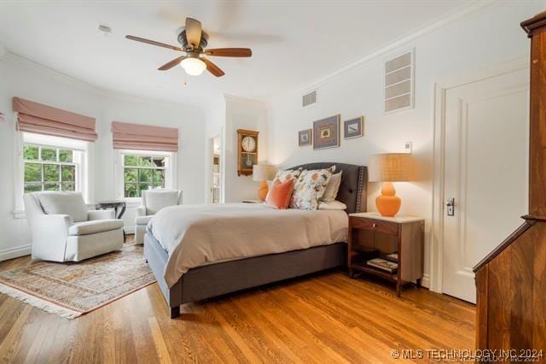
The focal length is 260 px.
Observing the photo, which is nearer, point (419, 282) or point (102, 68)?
point (419, 282)

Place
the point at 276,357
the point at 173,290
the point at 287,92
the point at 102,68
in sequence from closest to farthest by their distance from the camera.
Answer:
the point at 276,357 < the point at 173,290 < the point at 102,68 < the point at 287,92

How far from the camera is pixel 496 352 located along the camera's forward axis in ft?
3.48

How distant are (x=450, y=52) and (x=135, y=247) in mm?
4690

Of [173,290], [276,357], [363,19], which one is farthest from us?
[363,19]

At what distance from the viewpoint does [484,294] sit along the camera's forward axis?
1098 mm

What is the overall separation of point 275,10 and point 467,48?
1.76m

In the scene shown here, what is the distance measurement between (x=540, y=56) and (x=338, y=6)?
5.63ft

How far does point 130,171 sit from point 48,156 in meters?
1.29

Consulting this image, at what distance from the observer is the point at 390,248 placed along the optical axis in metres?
2.90

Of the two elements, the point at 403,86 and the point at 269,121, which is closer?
the point at 403,86

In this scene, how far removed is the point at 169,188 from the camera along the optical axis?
17.8 ft

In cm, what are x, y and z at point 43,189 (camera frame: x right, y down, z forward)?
(-349, 11, 391)

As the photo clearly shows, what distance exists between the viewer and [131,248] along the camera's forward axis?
395 cm

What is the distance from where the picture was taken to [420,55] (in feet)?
8.67

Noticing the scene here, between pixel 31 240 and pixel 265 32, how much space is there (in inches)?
168

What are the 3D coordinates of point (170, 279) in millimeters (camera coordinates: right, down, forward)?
(-772, 734, 1928)

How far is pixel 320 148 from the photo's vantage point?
387 centimetres

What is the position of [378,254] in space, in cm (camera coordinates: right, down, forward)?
(123, 84, 299)

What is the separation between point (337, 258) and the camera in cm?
296

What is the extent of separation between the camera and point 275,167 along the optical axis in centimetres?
464

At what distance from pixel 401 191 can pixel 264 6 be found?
2.30 meters

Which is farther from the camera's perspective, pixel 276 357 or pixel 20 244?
pixel 20 244
